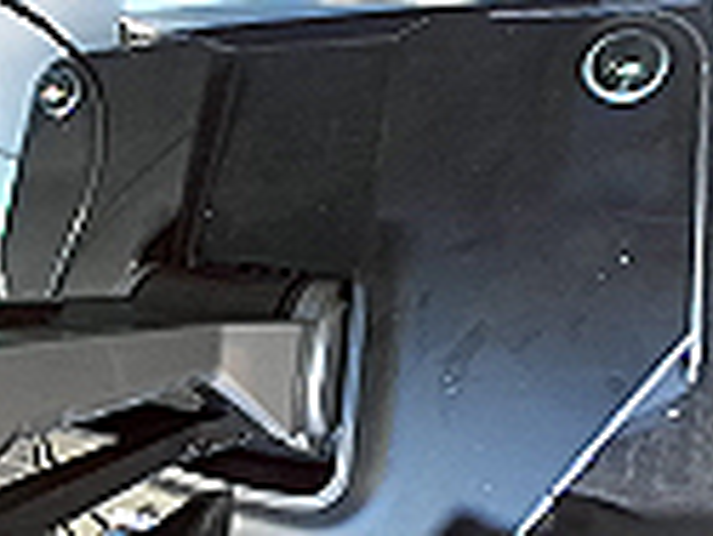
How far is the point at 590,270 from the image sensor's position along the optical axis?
0.389 metres

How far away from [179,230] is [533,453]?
14.26 inches

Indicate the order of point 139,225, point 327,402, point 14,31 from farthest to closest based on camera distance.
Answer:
1. point 14,31
2. point 139,225
3. point 327,402

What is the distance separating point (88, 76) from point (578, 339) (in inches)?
21.68

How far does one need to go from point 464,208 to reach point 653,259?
137 millimetres

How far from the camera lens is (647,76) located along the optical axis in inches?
15.66

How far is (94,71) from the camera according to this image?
532 millimetres

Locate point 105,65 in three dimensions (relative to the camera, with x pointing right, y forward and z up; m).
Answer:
(-0.279, 0.530, 0.226)

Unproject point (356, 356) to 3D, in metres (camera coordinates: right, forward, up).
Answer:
(-0.001, 0.379, -0.067)

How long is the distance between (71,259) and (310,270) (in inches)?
10.22

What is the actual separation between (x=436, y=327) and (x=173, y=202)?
0.916 feet

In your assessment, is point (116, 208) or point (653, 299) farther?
point (116, 208)

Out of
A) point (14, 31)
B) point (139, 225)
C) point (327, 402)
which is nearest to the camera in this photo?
point (327, 402)

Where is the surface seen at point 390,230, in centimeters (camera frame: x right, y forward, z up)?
(2.8, 42.6, 3.1)

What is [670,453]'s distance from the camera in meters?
0.634

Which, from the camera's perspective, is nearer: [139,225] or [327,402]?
[327,402]

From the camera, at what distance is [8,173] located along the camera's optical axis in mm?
590

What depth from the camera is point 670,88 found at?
396 mm

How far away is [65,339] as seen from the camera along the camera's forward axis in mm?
160

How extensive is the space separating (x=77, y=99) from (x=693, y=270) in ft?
1.951

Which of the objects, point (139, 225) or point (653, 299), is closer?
point (653, 299)

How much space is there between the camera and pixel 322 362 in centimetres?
33.9

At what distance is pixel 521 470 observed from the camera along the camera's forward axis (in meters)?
0.377
